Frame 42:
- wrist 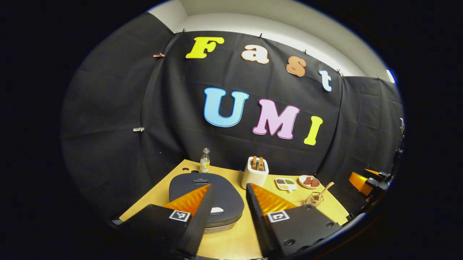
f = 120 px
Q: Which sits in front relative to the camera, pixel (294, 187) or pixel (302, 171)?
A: pixel (294, 187)
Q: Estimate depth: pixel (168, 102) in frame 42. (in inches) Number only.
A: 30.9
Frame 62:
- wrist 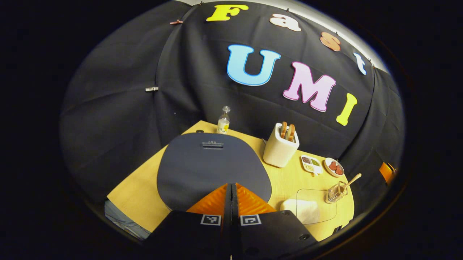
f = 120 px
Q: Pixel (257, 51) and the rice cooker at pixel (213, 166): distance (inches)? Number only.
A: 28.9
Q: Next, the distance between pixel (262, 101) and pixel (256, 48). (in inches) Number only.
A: 15.9
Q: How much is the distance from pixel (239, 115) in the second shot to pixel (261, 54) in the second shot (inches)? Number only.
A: 18.9
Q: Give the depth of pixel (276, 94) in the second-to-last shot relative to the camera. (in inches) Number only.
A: 30.9
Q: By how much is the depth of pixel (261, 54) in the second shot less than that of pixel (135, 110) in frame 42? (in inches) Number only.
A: 4.2
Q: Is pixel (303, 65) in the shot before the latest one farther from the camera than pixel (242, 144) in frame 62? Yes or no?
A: yes
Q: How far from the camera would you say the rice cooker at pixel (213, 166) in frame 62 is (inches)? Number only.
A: 7.8
